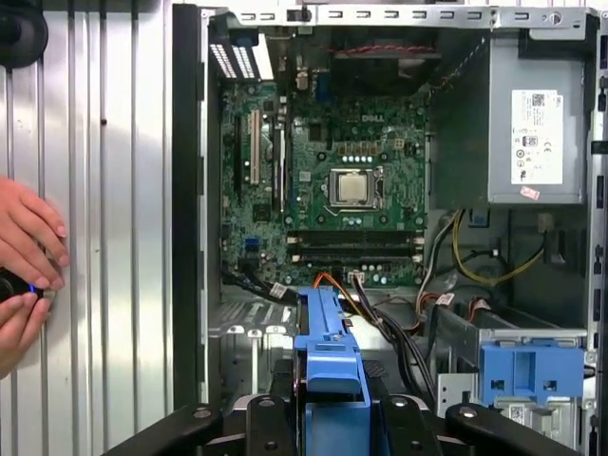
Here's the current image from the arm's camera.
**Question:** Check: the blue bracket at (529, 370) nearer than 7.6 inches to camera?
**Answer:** Nope

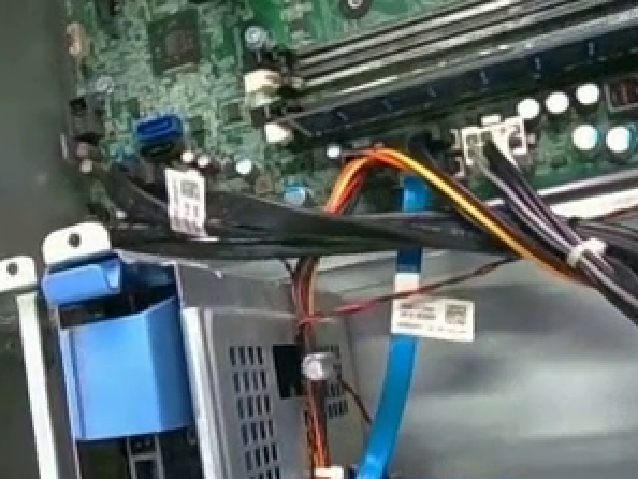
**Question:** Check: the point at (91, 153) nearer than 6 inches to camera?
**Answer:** Nope

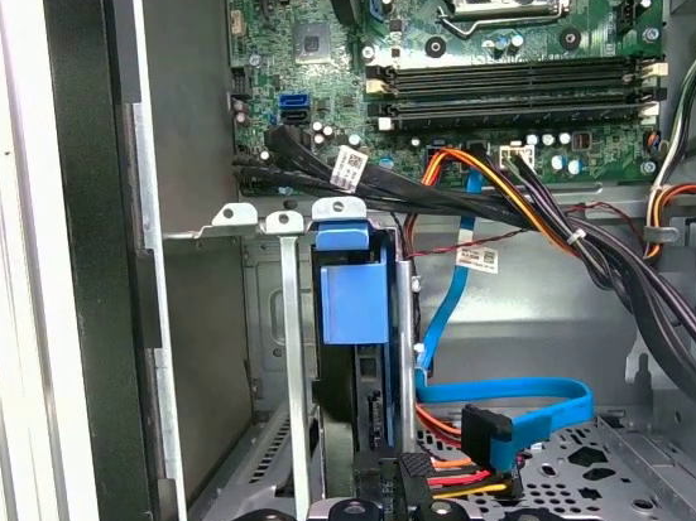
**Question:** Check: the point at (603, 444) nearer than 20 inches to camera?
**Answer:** Yep

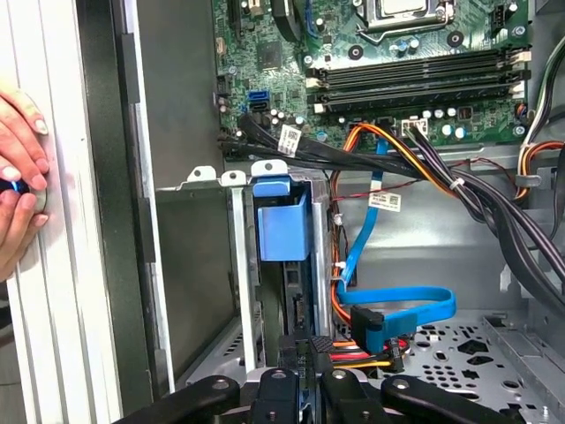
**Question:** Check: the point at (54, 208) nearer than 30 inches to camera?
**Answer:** Yep

